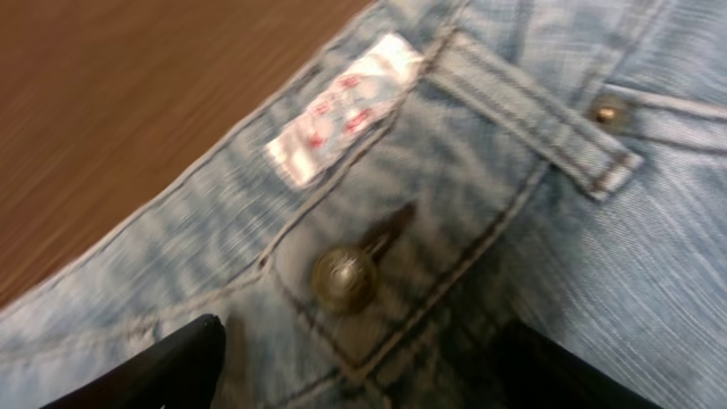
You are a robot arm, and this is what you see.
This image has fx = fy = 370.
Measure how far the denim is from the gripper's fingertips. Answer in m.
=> 0.060m
